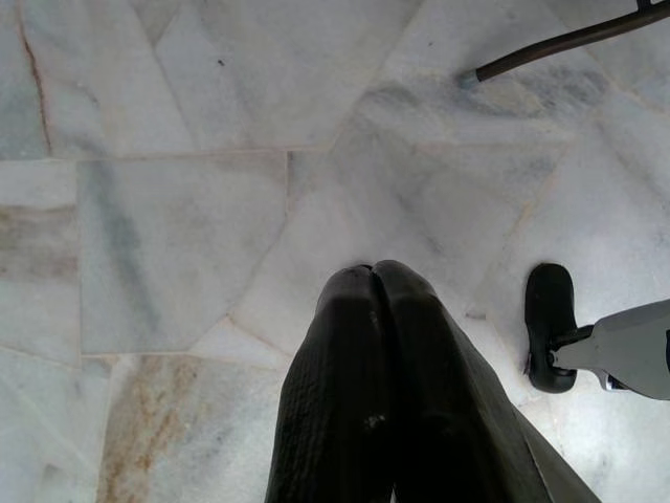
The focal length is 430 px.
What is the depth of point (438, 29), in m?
0.690
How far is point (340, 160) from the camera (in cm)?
68.6
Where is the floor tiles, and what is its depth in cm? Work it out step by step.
Location: (190, 209)
Edge pixels: (181, 157), (188, 346)
Size in pixels = √((188 − 181)² + (346 − 157)²) = 189 px
Physical size ≈ 30.4 cm
Distance from the camera = focal length × physical size ÷ size in pixels = 430 × 30.4 ÷ 189 = 69.2 cm
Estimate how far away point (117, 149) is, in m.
0.699
